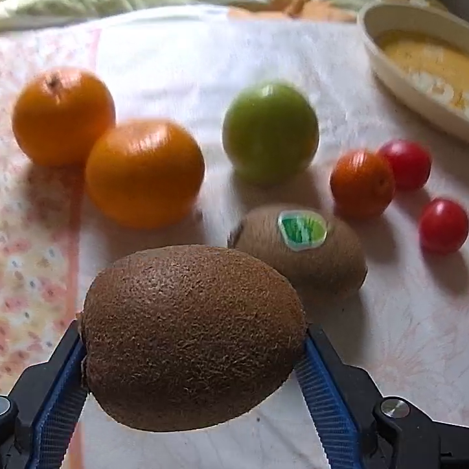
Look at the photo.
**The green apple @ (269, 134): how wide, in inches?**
2.0 in

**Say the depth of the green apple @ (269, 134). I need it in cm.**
19.3 cm

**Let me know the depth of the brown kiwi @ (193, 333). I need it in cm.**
8.7 cm

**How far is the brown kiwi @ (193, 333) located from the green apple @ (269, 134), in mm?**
132 mm

